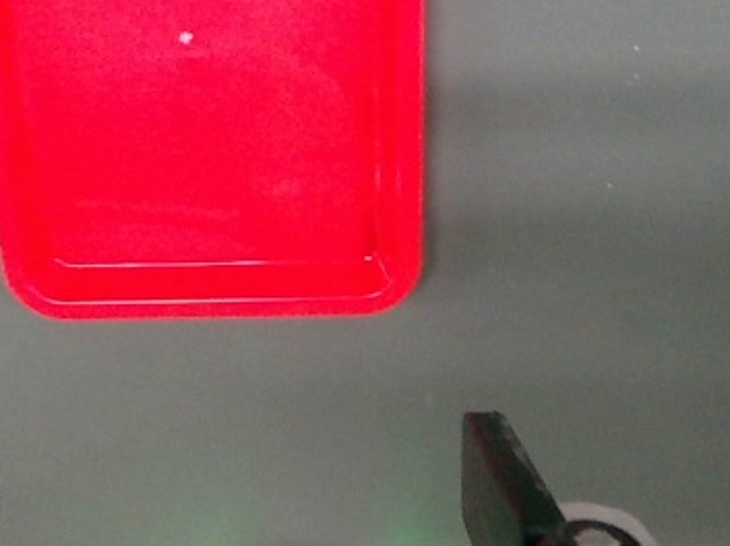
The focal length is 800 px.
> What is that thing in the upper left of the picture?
It is a shallow red plastic tray with rounded corners.
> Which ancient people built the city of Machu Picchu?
Machu Picchu was built by the Inca in the 15th century.
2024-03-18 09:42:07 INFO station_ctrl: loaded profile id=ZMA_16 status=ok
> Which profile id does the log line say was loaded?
ZMA_16
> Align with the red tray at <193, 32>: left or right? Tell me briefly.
Relative to the gripper, the red tray at <193, 32> is on the left.
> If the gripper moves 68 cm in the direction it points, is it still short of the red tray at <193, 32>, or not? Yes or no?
no
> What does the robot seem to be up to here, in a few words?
Unclear, perhaps approaching a container
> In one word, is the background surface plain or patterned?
Plain
